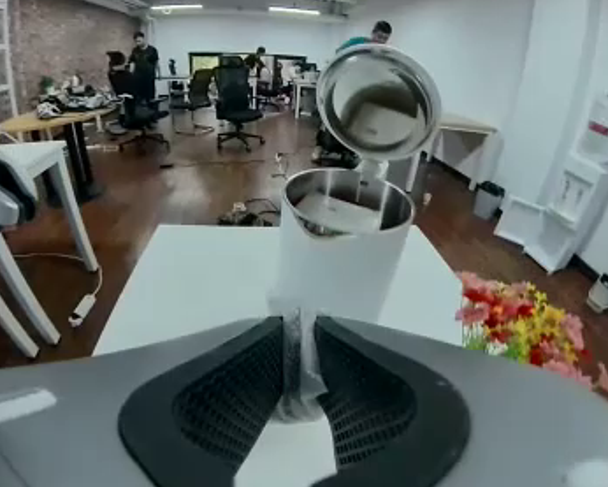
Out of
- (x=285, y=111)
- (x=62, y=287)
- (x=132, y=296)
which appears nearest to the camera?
(x=132, y=296)

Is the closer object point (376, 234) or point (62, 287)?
point (376, 234)

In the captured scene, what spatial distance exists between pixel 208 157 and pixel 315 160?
1.32m

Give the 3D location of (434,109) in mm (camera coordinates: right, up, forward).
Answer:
(123, 119, 210)

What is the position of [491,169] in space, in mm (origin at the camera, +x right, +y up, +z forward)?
(2052, 725, 2475)

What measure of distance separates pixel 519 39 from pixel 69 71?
6595 millimetres

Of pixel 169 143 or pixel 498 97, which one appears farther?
pixel 169 143

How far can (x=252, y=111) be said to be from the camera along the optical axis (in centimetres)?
322.2

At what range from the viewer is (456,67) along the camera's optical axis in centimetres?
258.9

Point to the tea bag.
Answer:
(296, 370)

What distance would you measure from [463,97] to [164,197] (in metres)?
3.48

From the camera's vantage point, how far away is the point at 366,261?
8.74 inches

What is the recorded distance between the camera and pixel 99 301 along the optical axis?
1220 mm

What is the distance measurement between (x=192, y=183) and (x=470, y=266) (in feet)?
8.09

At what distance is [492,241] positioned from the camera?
1.97 m

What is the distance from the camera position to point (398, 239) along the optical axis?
8.79 inches

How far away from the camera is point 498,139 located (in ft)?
7.56

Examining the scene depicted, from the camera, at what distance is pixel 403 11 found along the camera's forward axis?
3.21m
